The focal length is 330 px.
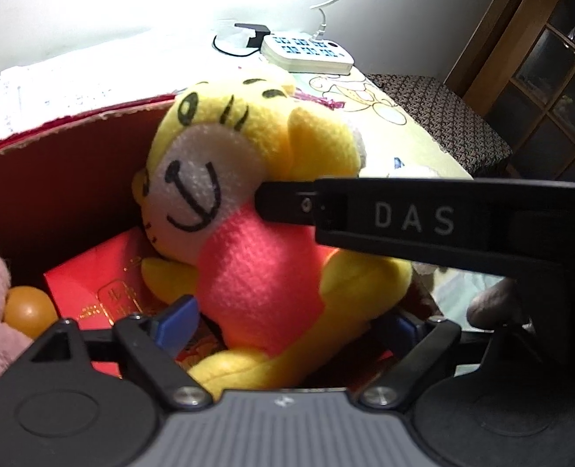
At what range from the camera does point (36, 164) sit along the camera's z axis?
14.0cm

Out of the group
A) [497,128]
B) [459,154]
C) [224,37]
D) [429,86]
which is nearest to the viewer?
[224,37]

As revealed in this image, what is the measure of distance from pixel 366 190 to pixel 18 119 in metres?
0.390

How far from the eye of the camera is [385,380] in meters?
0.067

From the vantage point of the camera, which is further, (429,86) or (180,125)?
(429,86)

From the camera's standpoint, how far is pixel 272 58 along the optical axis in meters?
0.496

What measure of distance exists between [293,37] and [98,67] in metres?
0.358

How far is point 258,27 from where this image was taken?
0.521m

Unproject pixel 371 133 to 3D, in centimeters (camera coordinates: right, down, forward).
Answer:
(12.7, -15.0, 46.5)

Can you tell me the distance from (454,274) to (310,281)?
280mm

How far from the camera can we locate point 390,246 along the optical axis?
73 mm

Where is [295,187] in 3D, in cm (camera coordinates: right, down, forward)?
(0.3, -1.8, 12.6)

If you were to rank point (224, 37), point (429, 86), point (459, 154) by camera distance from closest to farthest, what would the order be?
point (224, 37) → point (459, 154) → point (429, 86)

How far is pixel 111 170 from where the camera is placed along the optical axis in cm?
18.3

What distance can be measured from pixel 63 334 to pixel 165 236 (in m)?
0.085

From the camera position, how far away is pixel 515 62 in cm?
103.6

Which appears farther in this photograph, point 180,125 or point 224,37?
point 224,37

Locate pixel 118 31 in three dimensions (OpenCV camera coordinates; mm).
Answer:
(-284, -336, 414)

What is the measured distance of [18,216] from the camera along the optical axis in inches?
5.93

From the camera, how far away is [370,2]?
0.675 metres

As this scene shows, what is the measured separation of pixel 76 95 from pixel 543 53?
5.279ft

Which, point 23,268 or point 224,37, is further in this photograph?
point 224,37
